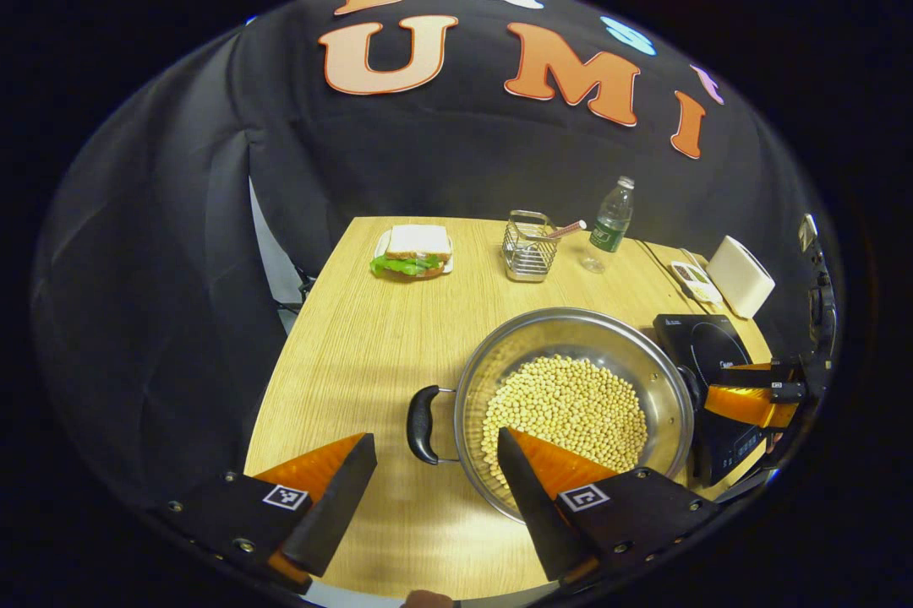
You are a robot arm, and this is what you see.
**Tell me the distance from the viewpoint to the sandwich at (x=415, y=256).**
The depth is 41.2 centimetres.

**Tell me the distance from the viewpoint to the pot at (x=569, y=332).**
The depth is 28.6 centimetres.

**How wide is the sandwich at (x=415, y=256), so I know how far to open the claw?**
About 10.5 centimetres.

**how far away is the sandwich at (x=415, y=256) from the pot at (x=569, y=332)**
The distance is about 25.8 centimetres.

